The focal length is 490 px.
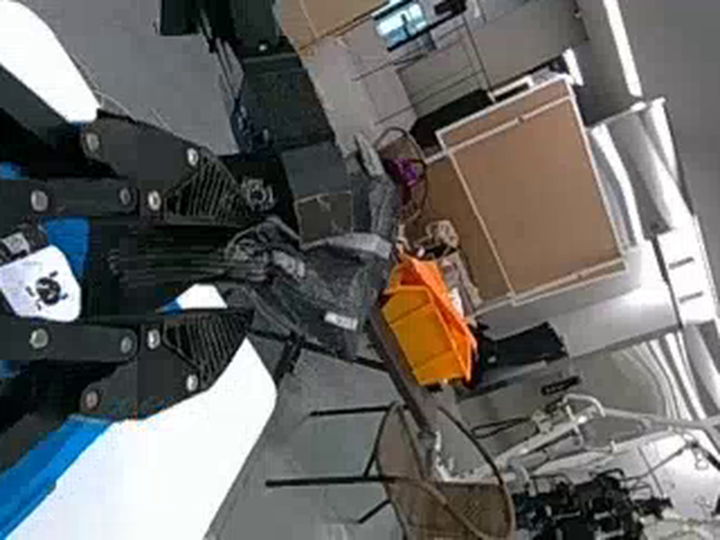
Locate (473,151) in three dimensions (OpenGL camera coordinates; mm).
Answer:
(805, 835, -3383)

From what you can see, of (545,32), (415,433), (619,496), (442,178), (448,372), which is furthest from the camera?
(545,32)

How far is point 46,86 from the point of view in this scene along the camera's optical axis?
0.563m

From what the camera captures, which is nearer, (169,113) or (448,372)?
(448,372)

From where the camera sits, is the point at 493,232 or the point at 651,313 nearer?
the point at 493,232

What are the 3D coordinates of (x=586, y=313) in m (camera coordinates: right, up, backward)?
(2.221, -0.431, -4.606)

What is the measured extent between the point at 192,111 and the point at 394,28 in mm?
2640

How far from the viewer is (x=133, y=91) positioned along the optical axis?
6.677 ft

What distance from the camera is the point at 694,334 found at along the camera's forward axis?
13.912ft

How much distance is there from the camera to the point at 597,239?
3417 millimetres

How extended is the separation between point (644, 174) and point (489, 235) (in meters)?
1.622

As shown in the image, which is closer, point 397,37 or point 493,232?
point 493,232

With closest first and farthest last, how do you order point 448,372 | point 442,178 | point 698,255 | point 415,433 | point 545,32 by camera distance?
point 448,372, point 415,433, point 442,178, point 698,255, point 545,32

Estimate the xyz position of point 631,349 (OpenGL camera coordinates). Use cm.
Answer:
(255.3, -75.4, -436.9)

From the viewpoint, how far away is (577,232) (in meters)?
3.427

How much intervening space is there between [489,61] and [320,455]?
13.082 feet

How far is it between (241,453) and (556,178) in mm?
3233

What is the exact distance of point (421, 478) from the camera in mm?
1792

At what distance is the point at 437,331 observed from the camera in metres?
1.357

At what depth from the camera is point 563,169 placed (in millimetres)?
3313

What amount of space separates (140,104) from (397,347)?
1477mm

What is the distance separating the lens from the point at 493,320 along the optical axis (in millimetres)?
4799

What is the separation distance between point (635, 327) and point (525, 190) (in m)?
2.106
